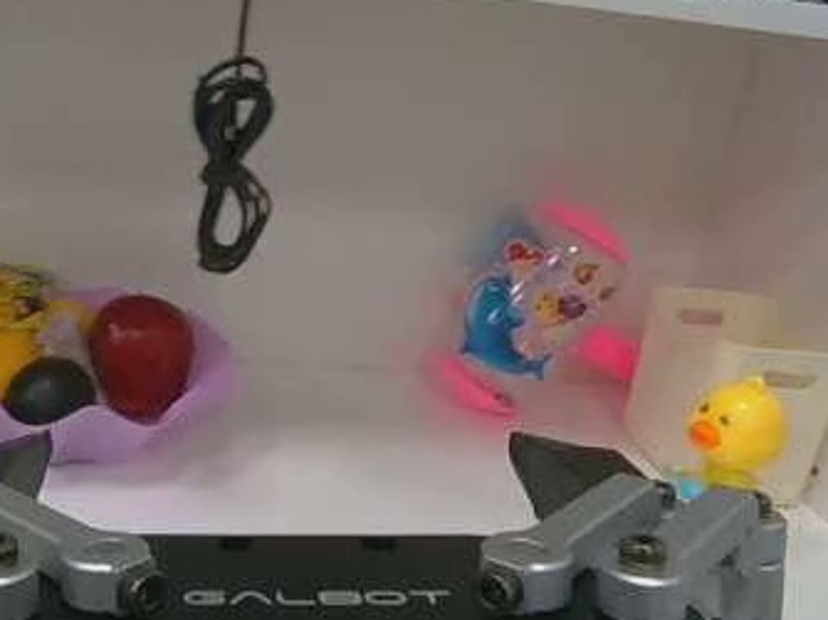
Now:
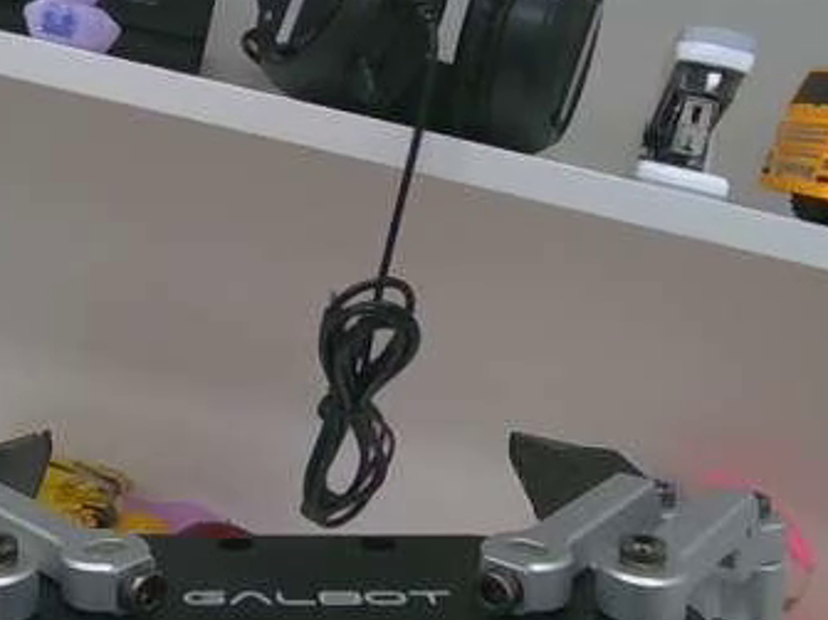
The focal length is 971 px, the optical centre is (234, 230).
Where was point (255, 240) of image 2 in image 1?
[133, 46]
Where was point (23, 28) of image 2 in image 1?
out of view
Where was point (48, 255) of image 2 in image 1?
out of view
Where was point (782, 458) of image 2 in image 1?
[603, 179]
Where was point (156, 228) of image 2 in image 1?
[41, 46]
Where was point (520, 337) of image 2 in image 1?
[376, 104]
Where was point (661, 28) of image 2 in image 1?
out of view
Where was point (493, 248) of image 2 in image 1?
[345, 27]
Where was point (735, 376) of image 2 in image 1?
[560, 115]
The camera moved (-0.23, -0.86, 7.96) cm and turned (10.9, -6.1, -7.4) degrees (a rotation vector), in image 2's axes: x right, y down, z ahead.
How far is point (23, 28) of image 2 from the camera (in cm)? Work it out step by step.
Match in image 1: out of view, so can't triangulate
Depth by eye ≈ 53.8 cm
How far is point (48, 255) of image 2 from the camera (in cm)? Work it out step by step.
Match in image 1: out of view, so can't triangulate
Depth by eye ≈ 66.1 cm
